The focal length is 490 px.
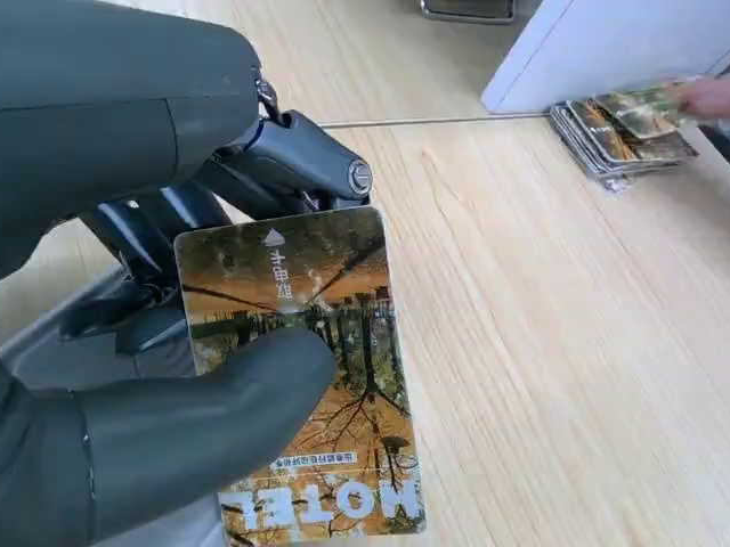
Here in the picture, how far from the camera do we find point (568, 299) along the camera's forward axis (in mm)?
246

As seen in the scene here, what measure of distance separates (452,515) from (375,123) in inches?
7.58

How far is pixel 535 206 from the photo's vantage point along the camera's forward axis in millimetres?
271

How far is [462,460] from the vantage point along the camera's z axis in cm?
18.7

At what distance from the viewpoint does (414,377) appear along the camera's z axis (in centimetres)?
19.8

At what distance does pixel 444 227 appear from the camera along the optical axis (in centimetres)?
24.4

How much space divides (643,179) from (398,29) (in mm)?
182

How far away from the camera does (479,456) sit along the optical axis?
190mm

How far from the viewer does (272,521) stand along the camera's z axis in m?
0.13

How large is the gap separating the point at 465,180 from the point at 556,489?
0.15 metres

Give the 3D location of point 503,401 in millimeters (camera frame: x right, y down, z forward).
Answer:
(57, 53, 205)

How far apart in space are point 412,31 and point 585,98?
11.8cm

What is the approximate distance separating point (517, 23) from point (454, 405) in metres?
0.30

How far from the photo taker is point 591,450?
0.681 feet

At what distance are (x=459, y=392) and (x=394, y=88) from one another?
0.18 m

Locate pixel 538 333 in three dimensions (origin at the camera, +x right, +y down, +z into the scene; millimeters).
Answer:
(79, 27, 229)

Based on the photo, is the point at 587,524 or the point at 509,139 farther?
the point at 509,139

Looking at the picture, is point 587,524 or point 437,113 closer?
point 587,524

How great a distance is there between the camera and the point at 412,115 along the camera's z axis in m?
0.28

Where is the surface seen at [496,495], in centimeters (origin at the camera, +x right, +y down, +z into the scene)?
(4.9, 8.3, 18.5)

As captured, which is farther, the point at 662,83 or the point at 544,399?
the point at 662,83
